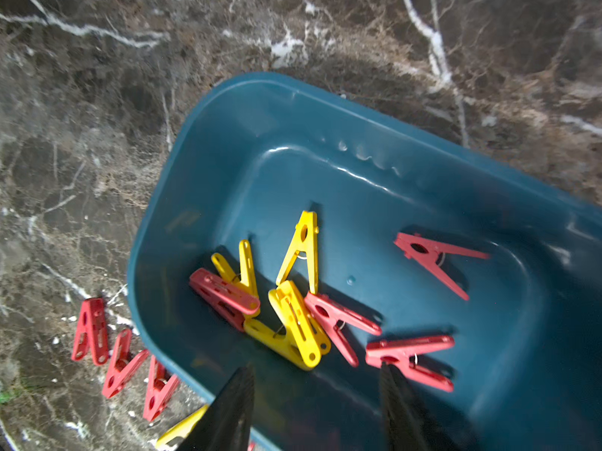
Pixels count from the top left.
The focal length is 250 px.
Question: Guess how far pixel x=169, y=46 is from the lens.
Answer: Close to 0.240 m.

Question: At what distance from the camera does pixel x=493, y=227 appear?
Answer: Approximately 0.151 m.

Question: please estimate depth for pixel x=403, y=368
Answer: 0.160 m from the camera.

